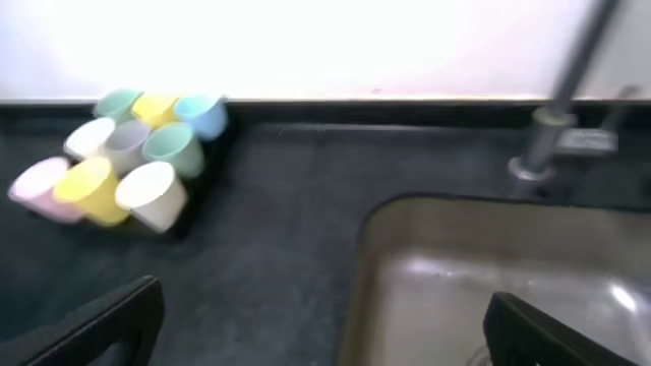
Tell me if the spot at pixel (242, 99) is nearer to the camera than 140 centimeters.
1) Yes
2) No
1
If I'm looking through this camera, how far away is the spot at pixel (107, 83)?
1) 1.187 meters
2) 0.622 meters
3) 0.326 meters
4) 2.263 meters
2
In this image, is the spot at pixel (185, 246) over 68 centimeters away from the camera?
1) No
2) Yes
1
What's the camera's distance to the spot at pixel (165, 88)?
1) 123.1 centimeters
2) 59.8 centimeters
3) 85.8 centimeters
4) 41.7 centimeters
2
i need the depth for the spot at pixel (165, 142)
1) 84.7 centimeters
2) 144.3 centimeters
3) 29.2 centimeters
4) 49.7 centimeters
4
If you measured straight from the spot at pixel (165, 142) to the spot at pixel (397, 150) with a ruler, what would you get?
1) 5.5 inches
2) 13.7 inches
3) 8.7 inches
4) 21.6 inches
2
